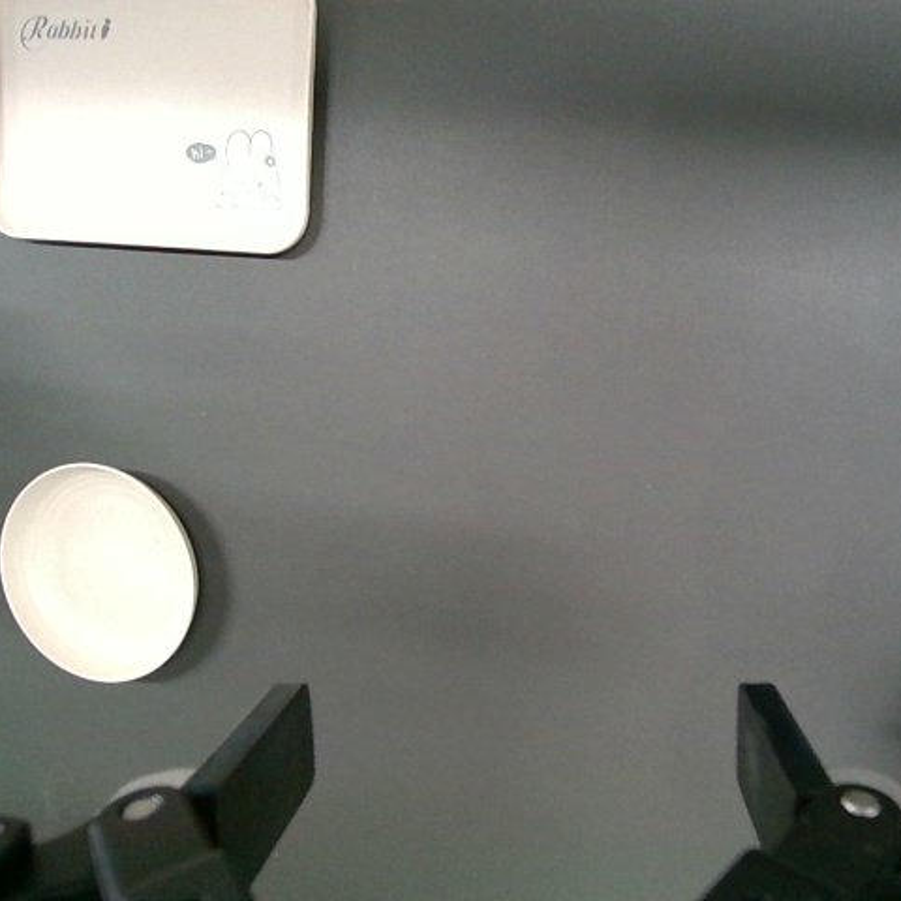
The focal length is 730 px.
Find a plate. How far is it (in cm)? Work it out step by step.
Pixel: (96, 562)
Endpoints: (98, 464), (98, 680)
Size in the image = 680 - 464 = 216 px
Actual size ≈ 20.1 cm
Depth = focal length * actual size / size in the image = 730 * 20.1 / 216 = 67.9 cm
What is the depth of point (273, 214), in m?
0.59
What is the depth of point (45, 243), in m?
0.64
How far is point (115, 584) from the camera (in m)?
0.66
